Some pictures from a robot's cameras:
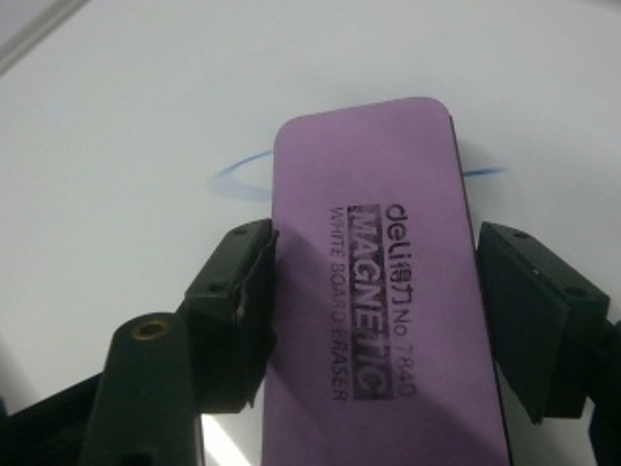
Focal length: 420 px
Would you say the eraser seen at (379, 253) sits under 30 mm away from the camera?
no
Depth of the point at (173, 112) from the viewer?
The camera is 182 mm from the point at (173, 112).
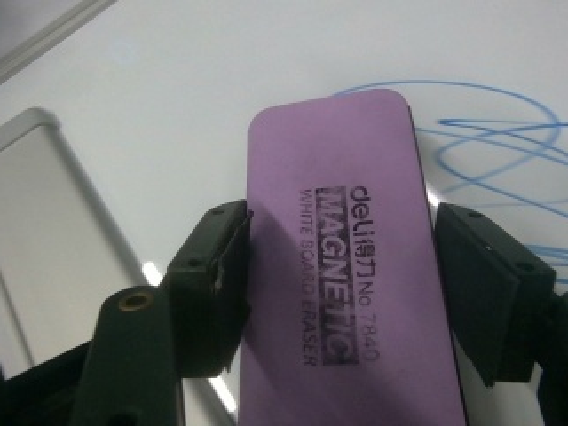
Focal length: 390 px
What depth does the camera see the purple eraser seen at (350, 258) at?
It's roughly 85 mm from the lens.
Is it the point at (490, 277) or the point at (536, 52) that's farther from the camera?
Farther: the point at (536, 52)
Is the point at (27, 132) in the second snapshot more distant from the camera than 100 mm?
yes
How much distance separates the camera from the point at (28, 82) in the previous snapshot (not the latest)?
Estimated at 218 mm.
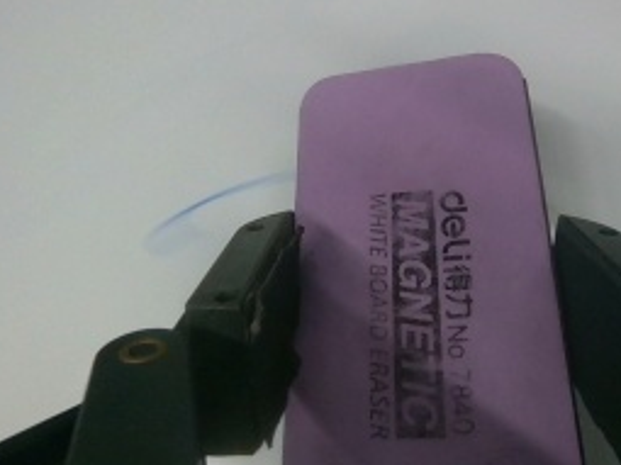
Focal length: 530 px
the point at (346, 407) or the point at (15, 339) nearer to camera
That would be the point at (346, 407).
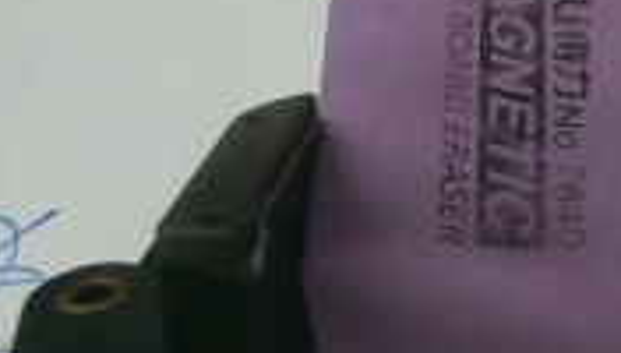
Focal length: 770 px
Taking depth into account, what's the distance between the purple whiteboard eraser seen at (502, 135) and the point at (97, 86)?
Around 172 mm.
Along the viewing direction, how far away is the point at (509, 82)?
88 mm.
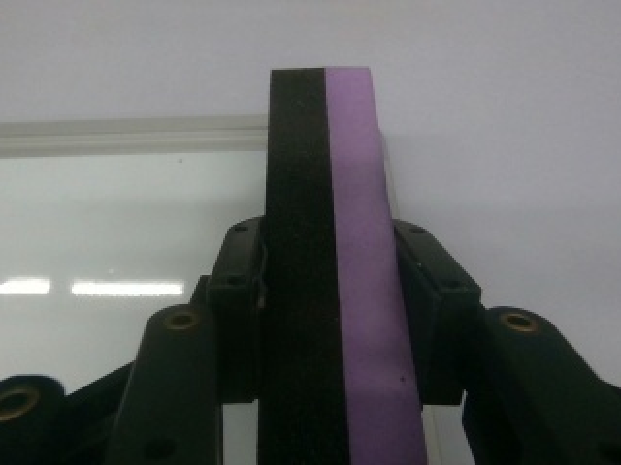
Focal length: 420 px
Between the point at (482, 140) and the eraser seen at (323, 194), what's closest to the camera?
I'd say the eraser seen at (323, 194).
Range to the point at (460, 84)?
Maybe 200 mm.
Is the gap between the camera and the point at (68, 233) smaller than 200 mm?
yes
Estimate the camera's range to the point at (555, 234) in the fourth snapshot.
It's 83 mm away.
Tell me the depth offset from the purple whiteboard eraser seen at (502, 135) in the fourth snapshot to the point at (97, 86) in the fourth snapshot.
About 149 mm.
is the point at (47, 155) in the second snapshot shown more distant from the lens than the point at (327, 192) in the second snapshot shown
yes
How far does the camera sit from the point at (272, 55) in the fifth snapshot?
206 mm or so.
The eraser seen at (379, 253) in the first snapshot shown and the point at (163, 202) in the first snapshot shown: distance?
approx 104 mm
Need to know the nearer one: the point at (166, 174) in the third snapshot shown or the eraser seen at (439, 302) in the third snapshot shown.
The eraser seen at (439, 302) in the third snapshot shown is nearer.
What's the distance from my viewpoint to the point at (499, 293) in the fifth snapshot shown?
Looks like 152 mm.
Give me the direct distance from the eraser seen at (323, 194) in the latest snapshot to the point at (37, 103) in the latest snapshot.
Close to 164 mm.
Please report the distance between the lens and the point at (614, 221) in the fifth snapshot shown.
I'd estimate 168 mm.
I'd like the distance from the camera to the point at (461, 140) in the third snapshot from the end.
Looks like 91 mm.
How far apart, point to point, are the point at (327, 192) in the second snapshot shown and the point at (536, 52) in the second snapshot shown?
~113 mm
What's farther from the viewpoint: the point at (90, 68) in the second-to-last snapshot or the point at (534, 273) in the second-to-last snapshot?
The more distant is the point at (90, 68) in the second-to-last snapshot.
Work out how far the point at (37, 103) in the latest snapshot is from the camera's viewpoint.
Somewhere near 185 mm.
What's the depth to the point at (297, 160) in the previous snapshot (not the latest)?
It's roughly 86 mm from the lens.
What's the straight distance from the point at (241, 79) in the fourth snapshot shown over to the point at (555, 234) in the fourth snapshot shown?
Somewhere around 135 mm.
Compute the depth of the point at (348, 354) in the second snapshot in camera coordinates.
It's 78 mm away.
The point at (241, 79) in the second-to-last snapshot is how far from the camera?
Roughly 206 mm from the viewpoint.
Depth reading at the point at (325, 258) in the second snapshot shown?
86 mm from the camera.
